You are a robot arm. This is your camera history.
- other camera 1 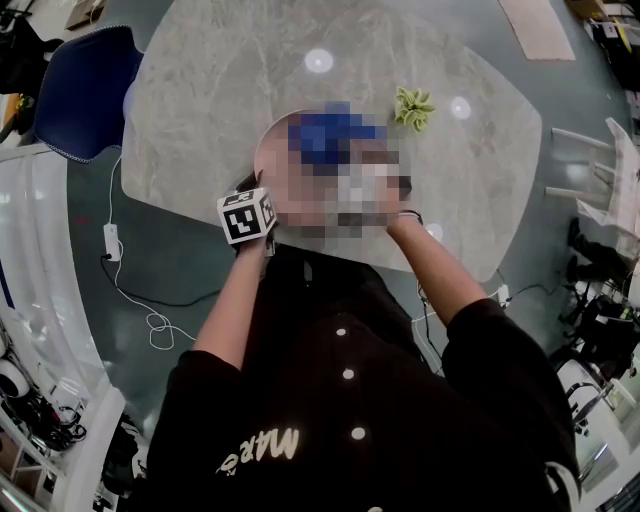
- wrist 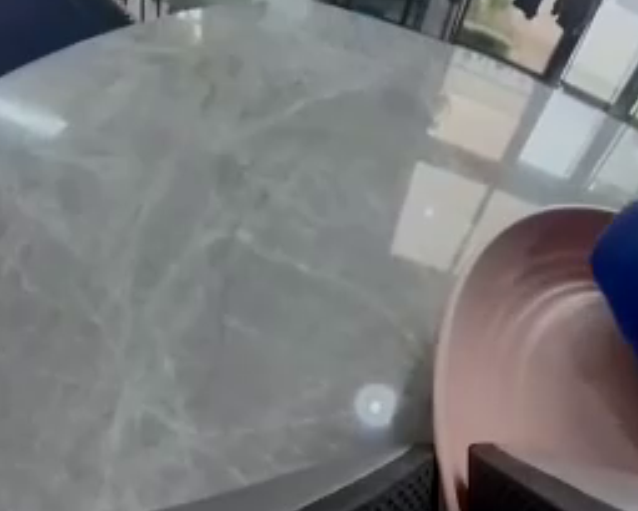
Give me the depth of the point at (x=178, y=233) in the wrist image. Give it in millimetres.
171 mm
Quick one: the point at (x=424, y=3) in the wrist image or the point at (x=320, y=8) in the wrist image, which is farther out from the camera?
the point at (x=424, y=3) in the wrist image
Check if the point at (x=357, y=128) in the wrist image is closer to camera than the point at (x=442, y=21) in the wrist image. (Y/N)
Y
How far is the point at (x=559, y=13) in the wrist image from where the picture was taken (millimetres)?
2175 mm
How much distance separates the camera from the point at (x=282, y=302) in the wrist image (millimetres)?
151 mm
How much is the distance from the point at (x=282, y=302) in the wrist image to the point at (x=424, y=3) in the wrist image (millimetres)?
3177 mm
